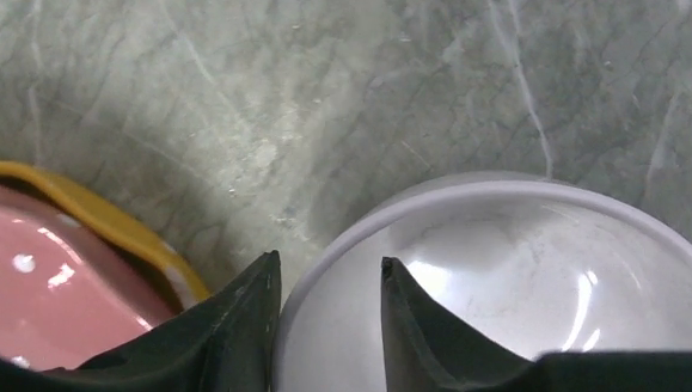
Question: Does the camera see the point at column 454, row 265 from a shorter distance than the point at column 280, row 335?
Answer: no

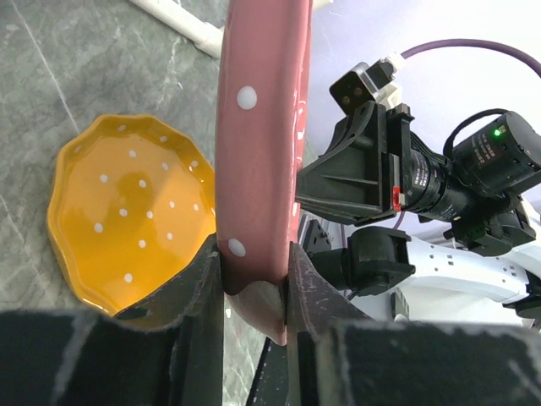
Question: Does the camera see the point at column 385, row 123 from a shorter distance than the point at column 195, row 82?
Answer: yes

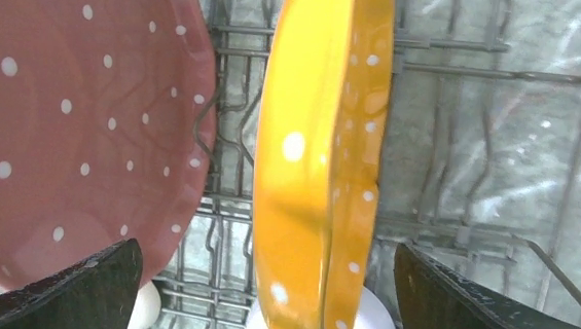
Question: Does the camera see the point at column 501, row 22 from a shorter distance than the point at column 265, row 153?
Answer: no

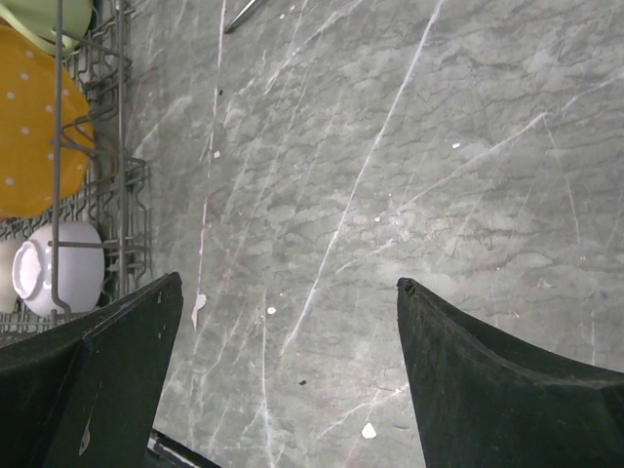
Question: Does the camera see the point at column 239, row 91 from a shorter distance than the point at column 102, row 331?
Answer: no

